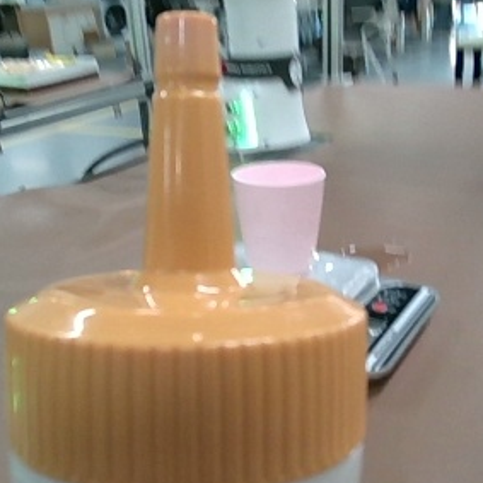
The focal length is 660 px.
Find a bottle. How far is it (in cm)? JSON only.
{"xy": [190, 388], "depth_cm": 7.4}
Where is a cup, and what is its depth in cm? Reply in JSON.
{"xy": [280, 195], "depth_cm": 50.9}
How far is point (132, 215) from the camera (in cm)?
82.2
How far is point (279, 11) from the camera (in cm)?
100.2
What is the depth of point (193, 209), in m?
0.093
